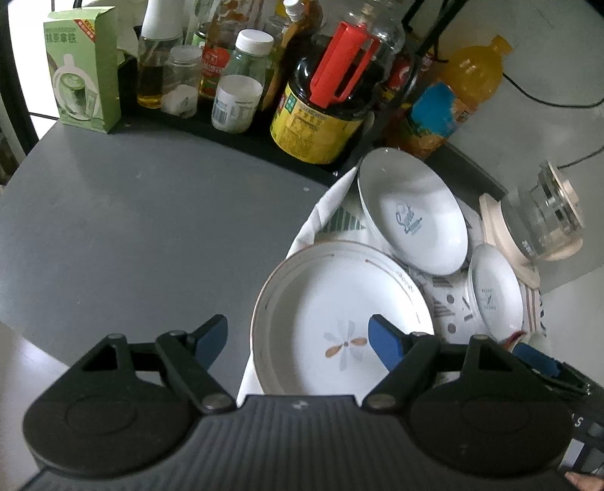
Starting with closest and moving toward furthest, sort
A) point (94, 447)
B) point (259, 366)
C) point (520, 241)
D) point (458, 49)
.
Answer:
point (94, 447), point (259, 366), point (458, 49), point (520, 241)

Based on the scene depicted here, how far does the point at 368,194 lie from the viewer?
38.0 cm

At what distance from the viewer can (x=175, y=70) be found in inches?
10.13

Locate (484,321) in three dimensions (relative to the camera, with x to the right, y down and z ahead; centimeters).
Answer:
(29.9, 11.2, 37.1)

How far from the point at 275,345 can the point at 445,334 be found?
0.24 m

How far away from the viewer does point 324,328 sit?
0.922 ft

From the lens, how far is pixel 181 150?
31.6 centimetres

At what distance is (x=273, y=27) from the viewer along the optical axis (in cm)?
24.1

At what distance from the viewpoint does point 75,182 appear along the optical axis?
9.77 inches

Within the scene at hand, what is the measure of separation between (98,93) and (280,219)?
10.85 inches

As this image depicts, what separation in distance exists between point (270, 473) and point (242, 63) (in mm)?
342

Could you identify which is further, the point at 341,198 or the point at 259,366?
the point at 341,198

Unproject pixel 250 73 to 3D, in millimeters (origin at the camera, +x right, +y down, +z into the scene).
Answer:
(-56, -209, 280)

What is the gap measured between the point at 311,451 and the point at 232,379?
0.22 meters

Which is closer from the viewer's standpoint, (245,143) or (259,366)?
(259,366)

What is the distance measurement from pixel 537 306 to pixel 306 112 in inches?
26.30

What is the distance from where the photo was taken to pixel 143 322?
0.750ft

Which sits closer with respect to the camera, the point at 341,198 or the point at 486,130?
the point at 341,198

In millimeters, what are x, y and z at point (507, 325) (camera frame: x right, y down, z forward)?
(375, 131, 391)

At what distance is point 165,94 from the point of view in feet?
0.94

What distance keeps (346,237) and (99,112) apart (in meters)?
0.35

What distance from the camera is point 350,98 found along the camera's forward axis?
27.3 cm

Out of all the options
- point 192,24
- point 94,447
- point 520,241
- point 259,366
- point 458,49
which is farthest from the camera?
point 520,241
